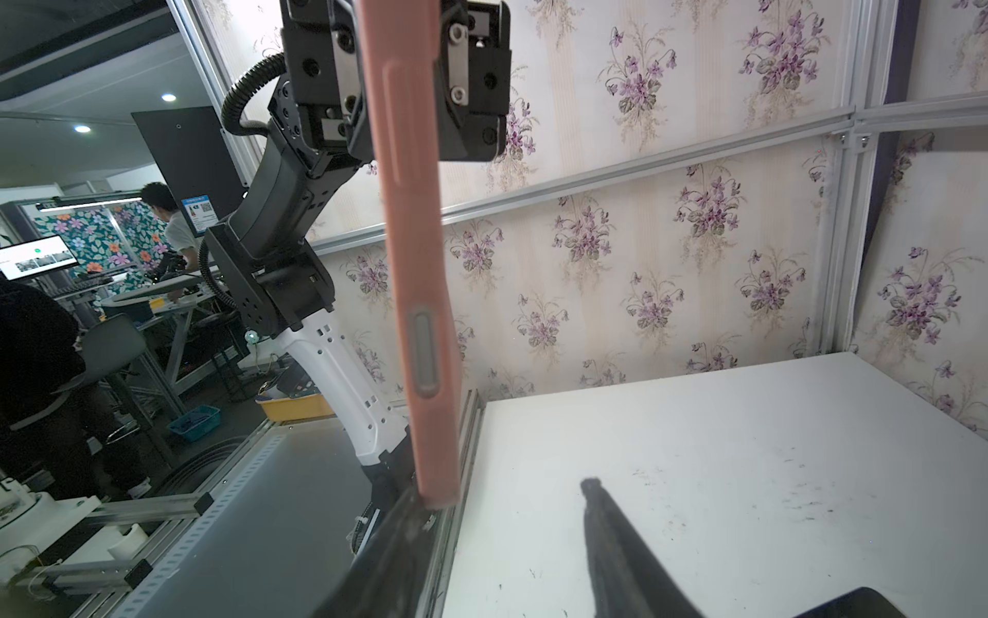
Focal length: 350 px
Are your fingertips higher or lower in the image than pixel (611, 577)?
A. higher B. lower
A

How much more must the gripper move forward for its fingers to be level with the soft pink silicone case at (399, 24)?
0.5 centimeters

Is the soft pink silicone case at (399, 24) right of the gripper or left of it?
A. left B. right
A

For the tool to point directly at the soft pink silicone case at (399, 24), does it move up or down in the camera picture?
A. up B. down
A

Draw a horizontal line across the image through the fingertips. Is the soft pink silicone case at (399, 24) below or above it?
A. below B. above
B

